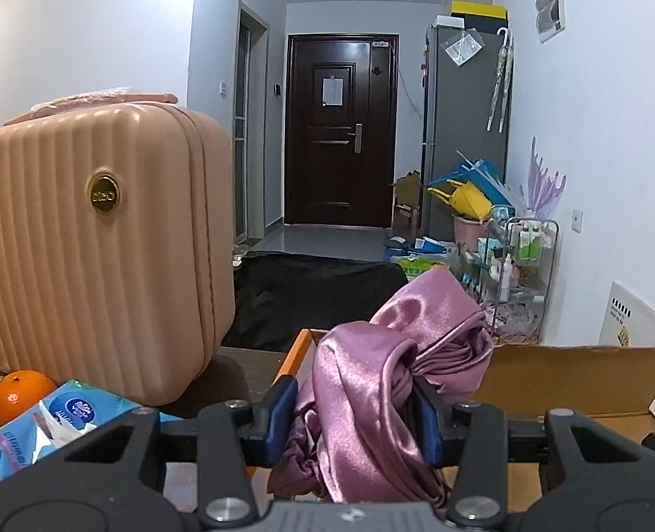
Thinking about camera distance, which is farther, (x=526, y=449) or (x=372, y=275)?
(x=372, y=275)

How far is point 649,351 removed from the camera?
0.274m

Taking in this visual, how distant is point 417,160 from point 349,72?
1.193m

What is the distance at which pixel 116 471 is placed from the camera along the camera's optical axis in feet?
0.216

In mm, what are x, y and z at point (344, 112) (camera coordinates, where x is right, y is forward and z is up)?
(161, 4358, 1642)

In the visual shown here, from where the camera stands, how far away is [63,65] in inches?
91.83

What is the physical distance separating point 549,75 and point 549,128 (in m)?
0.282

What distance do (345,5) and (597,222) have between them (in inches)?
149.26

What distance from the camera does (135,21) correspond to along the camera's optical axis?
7.264 ft

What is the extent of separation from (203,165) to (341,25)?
4.481 metres

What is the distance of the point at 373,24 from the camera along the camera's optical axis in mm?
3984

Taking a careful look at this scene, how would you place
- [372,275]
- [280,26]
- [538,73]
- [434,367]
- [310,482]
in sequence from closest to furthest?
[310,482], [434,367], [372,275], [538,73], [280,26]

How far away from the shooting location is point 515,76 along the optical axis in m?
2.359

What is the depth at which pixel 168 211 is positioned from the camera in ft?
0.884

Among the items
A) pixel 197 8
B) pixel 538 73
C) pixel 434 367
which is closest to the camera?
pixel 434 367

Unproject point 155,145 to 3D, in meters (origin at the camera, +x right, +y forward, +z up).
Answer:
(-0.112, 0.252, 0.077)

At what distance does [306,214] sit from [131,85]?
105.44 inches

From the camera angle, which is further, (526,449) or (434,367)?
(434,367)

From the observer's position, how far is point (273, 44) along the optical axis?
12.549 ft

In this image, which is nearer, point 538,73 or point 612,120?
point 612,120

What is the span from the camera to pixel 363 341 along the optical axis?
0.439ft

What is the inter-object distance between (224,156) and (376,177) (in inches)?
168.68

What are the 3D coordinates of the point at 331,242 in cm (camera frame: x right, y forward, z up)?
(3.8, 416.6, 22.5)
